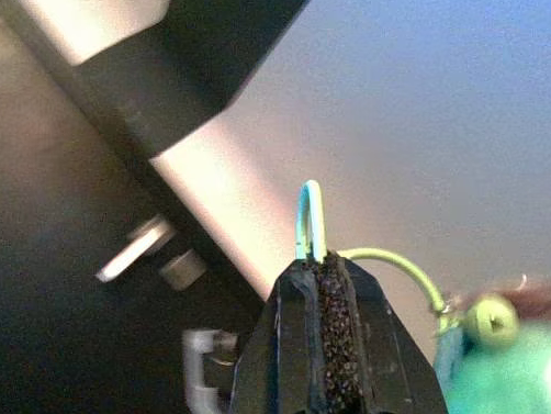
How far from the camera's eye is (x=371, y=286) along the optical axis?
9.2cm

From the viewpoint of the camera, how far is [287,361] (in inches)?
2.92

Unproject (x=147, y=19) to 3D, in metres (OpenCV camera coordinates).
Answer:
(-0.245, -0.360, 0.858)

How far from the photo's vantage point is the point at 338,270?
0.095 meters

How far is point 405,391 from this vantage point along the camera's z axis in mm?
71

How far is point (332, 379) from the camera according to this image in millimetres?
71

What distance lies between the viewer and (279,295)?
0.091 m

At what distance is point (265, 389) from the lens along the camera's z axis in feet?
0.238

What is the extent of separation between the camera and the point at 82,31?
85.1 centimetres

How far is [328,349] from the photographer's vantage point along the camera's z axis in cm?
7.5
